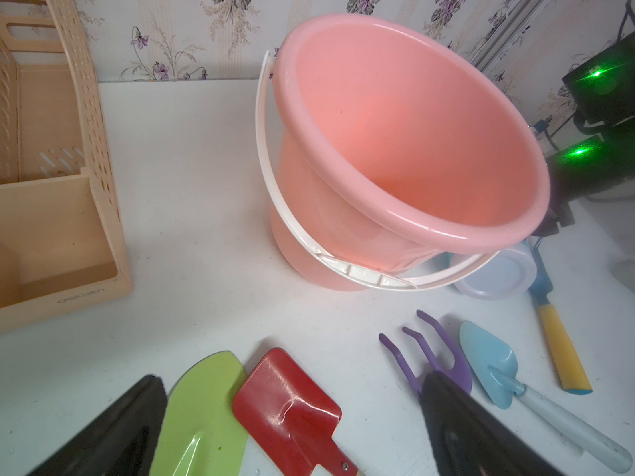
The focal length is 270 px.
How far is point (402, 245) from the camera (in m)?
0.169
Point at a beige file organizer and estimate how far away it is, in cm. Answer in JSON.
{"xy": [21, 250], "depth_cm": 23.4}
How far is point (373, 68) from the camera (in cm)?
26.5
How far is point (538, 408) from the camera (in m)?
0.300
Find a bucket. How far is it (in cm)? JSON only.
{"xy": [413, 173], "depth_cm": 31.3}
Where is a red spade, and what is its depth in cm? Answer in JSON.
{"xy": [288, 413], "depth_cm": 23.8}
